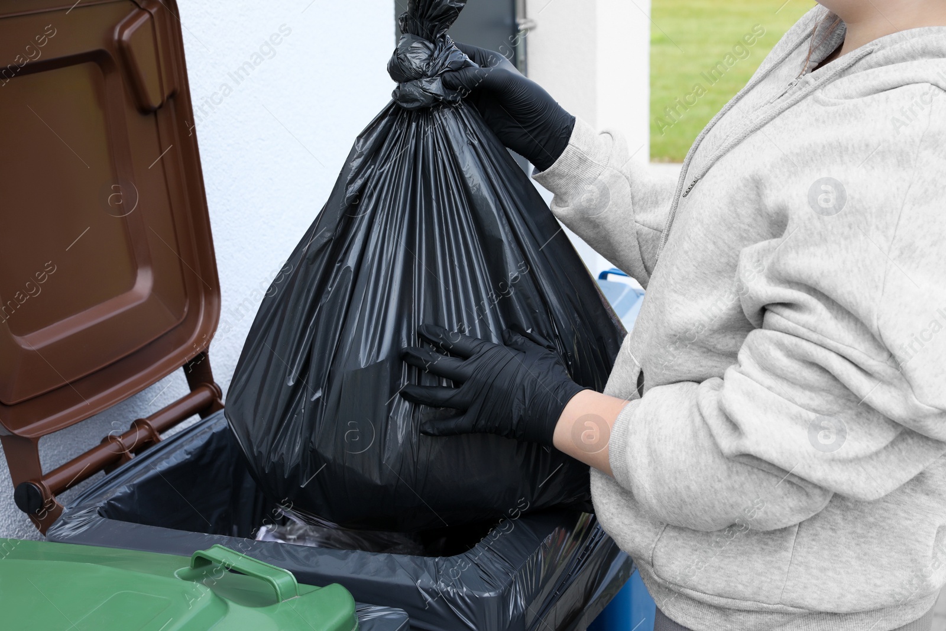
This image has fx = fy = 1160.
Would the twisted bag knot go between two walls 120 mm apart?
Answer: yes
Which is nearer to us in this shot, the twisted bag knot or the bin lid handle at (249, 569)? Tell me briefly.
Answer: Closer: the bin lid handle
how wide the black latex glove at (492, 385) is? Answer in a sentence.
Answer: That'd be about 103 mm.
